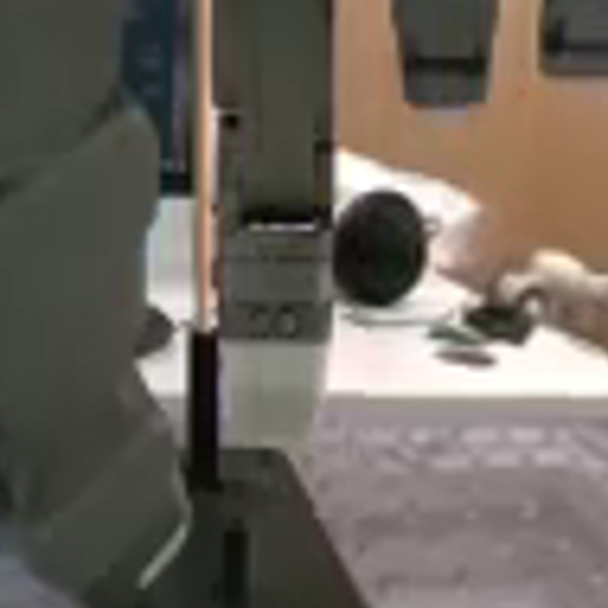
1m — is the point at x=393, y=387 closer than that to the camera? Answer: Yes.
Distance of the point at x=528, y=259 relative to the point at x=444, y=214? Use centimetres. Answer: 174.9cm.
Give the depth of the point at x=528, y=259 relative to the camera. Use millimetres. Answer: 2824mm.
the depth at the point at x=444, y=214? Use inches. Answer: 45.7in.
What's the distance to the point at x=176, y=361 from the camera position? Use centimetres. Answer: 74.8cm.
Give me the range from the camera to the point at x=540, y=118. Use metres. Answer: 2.787m.
